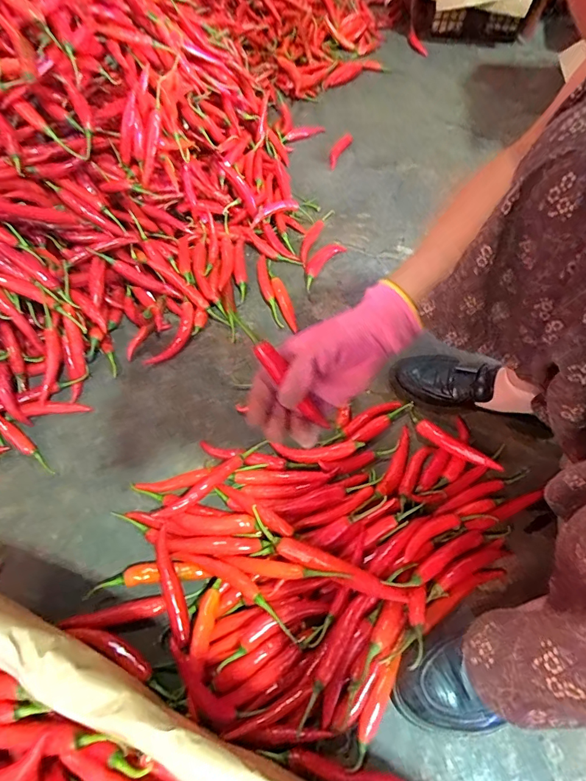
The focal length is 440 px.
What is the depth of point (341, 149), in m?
0.942
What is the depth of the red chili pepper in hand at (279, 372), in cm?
38.6
